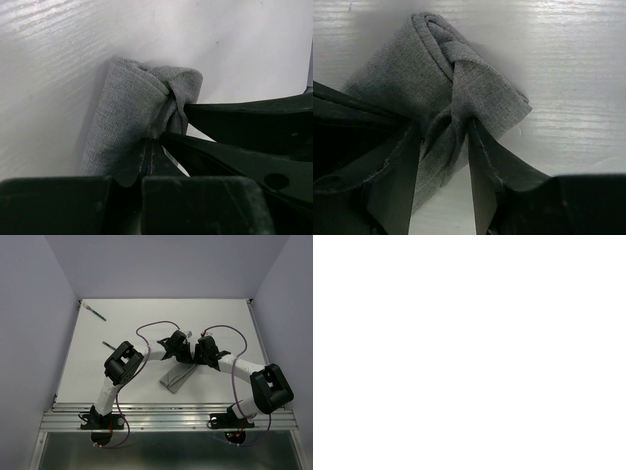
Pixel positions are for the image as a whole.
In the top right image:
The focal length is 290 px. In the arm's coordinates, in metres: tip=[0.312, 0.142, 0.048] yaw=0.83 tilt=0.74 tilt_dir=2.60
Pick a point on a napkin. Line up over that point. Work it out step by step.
Napkin: at (444, 66)
Where the gripper would land: (445, 123)
Gap right in the image ~ 0.002 m
Gap up in the image ~ 0.032 m
Image right, in the arm's axes = (cos(yaw), sin(yaw)) = (cos(0.83), sin(0.83)) = (0.675, 0.738)
Image up, in the arm's axes = (-sin(yaw), cos(yaw)) = (-0.738, 0.675)
Move = gap right * image right + gap up * image up = 0.002 * (0.675, 0.738) + 0.032 * (-0.738, 0.675) = (-0.022, 0.023) m
New position = tip + move = (0.312, 0.142) + (-0.022, 0.023) = (0.290, 0.165) m
Distance to move = sqrt((-0.022)**2 + 0.023**2) = 0.032 m
Lined up before the move (within 0.02 m)? 0.032 >= 0.02, so no
